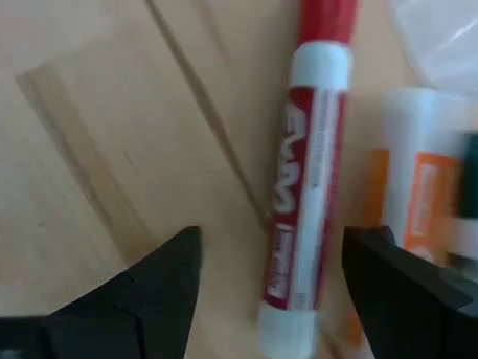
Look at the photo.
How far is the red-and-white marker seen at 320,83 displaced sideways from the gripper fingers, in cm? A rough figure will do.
1cm right
